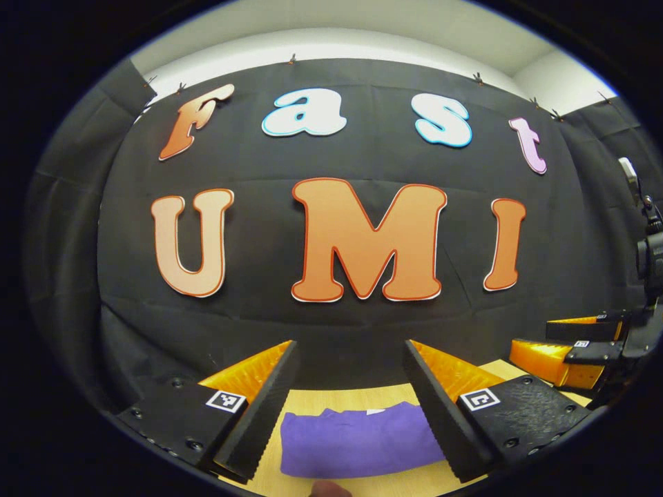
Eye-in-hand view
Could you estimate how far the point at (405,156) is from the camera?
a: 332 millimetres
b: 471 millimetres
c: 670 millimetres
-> b
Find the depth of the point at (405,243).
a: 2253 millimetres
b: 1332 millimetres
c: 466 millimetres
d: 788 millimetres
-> c
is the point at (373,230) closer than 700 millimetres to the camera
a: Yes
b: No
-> a
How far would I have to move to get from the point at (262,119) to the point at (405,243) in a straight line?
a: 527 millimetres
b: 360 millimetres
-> a
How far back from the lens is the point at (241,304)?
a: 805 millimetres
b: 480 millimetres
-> b
